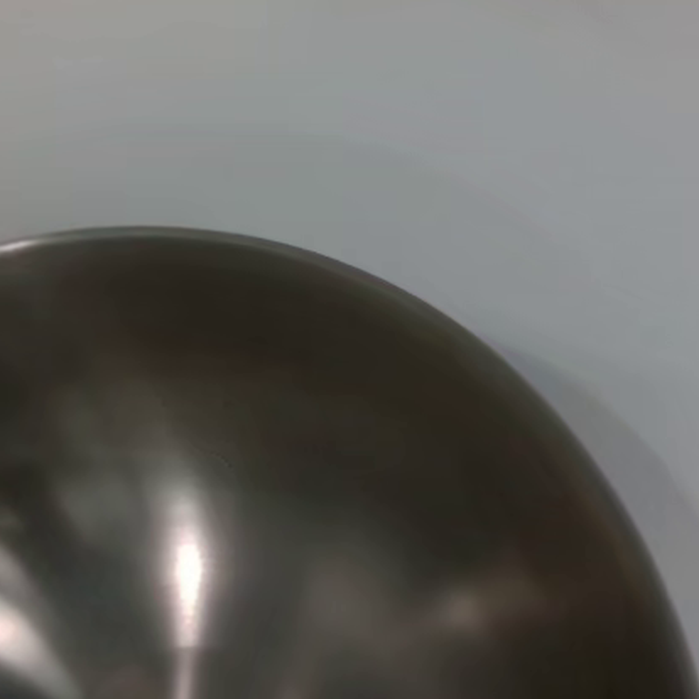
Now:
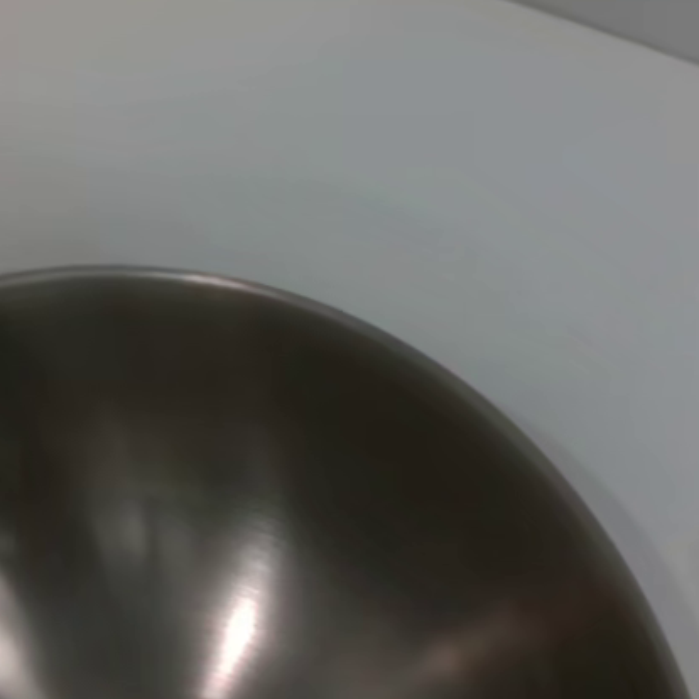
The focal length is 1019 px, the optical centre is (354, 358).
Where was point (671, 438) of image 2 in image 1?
[676, 339]
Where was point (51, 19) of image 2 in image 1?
[36, 6]
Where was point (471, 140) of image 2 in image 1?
[455, 73]
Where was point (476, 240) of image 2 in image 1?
[467, 169]
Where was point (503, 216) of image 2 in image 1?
[493, 143]
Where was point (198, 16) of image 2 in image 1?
out of view
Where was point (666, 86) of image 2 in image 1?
out of view
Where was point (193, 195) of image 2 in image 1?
[185, 157]
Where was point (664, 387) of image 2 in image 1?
[666, 291]
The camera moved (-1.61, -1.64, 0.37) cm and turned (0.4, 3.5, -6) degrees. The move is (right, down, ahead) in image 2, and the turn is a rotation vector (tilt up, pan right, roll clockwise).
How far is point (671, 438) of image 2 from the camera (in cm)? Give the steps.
Same point in image 1: (676, 339)
Lens distortion: small
With the camera's turn undone = (676, 339) rotated by (-0.4, -3.5, 6) degrees = (609, 376)
Shift in x = 609 − 671 = -62 px
Pixels from centre = 609 − 354 = 255 px
Depth = (focal length × move right − pixels from centre × move ahead) ÷ shift = (1019 × (-1.61) − 255 × 0.37) ÷ (-62) = (-1640.59 − 94.35) ÷ (-62) = -1734.94 ÷ (-62) = 28.0 cm
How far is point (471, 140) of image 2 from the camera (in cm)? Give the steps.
Same point in image 1: (455, 73)
Lens distortion: small
With the camera's turn undone = (455, 73) rotated by (-0.4, -3.5, 6) degrees = (421, 91)
Shift in x = 421 − 471 = -50 px
Pixels from centre = 421 − 354 = 67 px
Depth = (focal length × move right − pixels from centre × move ahead) ÷ shift = (1019 × (-1.61) − 67 × 0.37) ÷ (-50) = (-1640.59 − 24.79) ÷ (-50) = -1665.38 ÷ (-50) = 33.3 cm
